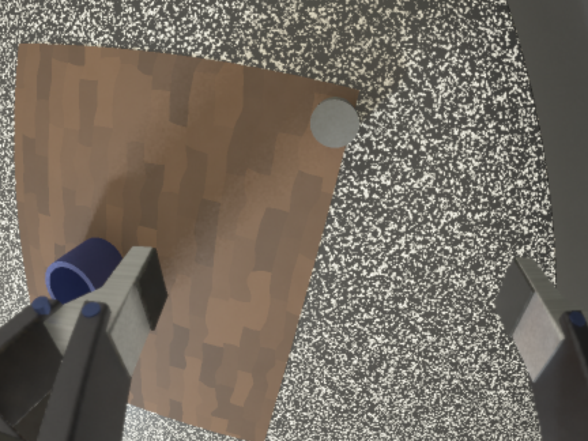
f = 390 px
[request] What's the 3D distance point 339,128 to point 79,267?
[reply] 21.8 cm
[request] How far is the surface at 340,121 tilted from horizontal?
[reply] 0°
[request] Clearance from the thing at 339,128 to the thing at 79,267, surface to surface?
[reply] 19.9 cm
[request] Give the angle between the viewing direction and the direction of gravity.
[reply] 23°
